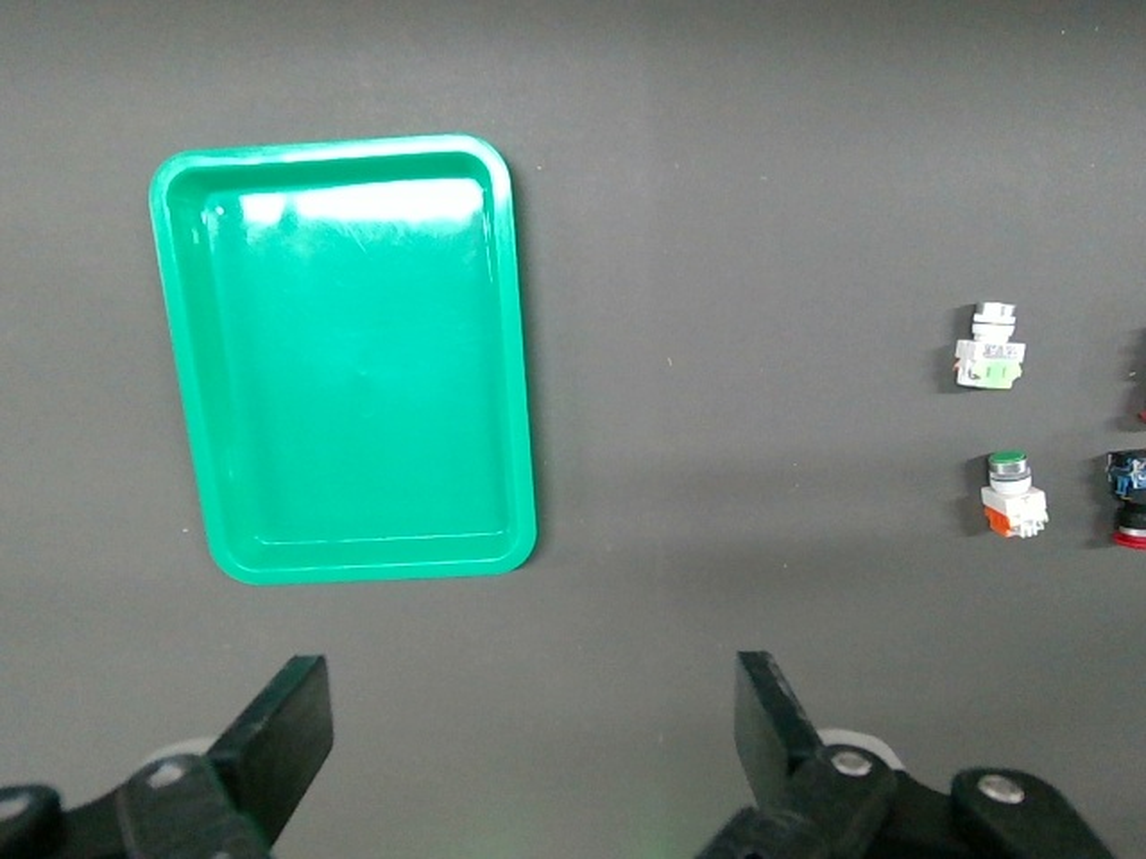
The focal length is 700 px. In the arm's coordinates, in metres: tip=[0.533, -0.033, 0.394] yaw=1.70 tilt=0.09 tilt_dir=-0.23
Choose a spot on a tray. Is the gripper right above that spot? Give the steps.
Tray: at (348, 358)
Going straight down, the gripper lands at: (581, 430)
Offset right in the image ≈ -0.183 m
Offset up in the image ≈ 0.061 m
Image right, in the arm's axes = (cos(yaw), sin(yaw)) = (cos(1.70), sin(1.70)) = (-0.129, 0.992)
Image up, in the arm's axes = (-sin(yaw), cos(yaw)) = (-0.992, -0.129)
Move = offset right · image right + offset up · image up = -0.183 · (-0.129, 0.992) + 0.061 · (-0.992, -0.129) = (-0.037, -0.189) m
Goal = tip + move = (0.533, -0.033) + (-0.037, -0.189) = (0.496, -0.222) m
Distance to move = √((-0.037)² + (-0.189)²) = 0.193 m
Lined up (within 0.02 m)? 0.193 ≥ 0.02, so no
